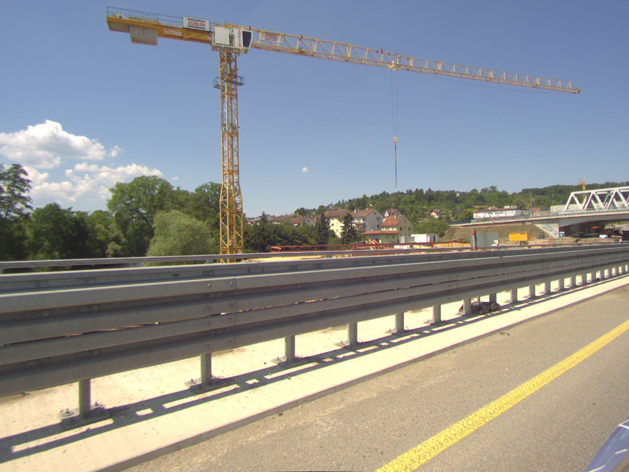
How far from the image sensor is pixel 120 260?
4090mm

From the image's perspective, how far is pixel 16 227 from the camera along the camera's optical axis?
5962 centimetres

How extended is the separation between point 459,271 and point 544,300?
3.54 meters

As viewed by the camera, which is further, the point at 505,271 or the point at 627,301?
the point at 627,301

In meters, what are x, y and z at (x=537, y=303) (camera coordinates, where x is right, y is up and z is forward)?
(4.56, -1.32, 7.96)

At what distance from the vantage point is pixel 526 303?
7.98 m

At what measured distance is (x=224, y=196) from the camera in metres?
47.0

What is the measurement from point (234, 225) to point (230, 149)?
8878 mm

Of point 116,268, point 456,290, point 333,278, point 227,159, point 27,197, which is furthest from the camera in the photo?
point 27,197

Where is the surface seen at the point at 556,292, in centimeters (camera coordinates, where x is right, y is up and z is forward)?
(582, -131, 934)

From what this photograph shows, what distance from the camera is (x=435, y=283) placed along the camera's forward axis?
18.8 feet

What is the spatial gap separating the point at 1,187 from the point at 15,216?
18.5 feet

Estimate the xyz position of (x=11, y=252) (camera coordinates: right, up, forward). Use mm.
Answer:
(-47785, -2464, 62030)

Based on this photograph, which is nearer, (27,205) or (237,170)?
(237,170)

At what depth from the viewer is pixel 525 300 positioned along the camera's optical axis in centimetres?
822

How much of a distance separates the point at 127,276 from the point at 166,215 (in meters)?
69.0

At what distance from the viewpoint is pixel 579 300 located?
853 cm

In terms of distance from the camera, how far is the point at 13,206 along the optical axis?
183 feet

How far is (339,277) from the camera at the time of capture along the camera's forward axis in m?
4.49

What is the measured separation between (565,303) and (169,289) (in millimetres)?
62740

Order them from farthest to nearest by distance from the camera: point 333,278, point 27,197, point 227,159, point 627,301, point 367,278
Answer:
point 27,197 → point 227,159 → point 627,301 → point 367,278 → point 333,278

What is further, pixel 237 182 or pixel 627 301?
pixel 237 182

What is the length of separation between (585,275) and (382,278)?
9683 mm
